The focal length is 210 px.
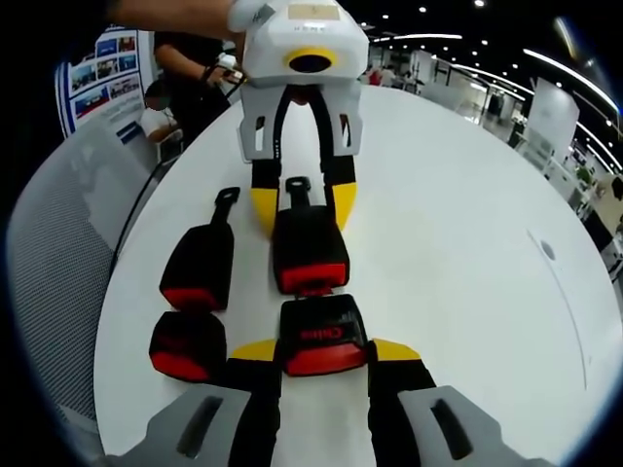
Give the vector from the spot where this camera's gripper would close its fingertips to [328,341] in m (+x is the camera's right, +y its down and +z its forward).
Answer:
(0.001, -0.009, -0.025)

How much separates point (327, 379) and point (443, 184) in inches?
11.51

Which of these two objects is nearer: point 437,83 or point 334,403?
point 334,403

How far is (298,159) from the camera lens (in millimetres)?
294

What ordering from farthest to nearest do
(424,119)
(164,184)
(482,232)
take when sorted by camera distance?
1. (424,119)
2. (164,184)
3. (482,232)

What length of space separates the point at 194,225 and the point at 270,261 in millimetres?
110

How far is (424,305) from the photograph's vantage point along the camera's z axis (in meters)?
0.143

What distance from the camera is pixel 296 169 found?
272 mm

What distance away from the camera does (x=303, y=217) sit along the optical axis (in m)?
0.167

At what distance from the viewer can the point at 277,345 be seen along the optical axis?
0.096m

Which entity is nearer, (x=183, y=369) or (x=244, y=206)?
(x=183, y=369)

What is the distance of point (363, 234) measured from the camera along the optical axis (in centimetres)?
19.2

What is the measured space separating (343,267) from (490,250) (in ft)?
0.612

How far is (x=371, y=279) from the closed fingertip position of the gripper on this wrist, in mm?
61

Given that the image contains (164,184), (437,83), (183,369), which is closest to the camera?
(183,369)

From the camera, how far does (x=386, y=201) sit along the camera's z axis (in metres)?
0.226

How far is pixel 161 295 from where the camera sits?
5.71 inches

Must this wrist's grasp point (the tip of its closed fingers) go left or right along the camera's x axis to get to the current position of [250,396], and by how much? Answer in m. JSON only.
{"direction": "left", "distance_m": 0.027}

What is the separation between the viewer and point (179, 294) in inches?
4.71

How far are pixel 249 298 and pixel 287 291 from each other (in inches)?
1.29

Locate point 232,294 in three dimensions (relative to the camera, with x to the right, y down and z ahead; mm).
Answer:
(-69, 42, 151)

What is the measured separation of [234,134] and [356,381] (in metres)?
0.488

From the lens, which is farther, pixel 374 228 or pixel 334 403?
pixel 374 228

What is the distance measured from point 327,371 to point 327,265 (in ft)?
0.220

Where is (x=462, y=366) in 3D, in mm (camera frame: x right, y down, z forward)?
(109, 94, 106)

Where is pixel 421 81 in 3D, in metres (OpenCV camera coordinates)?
(2.451, -3.812, 3.325)

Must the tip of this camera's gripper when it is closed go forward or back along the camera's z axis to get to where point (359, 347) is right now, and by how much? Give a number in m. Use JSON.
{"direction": "back", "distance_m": 0.024}
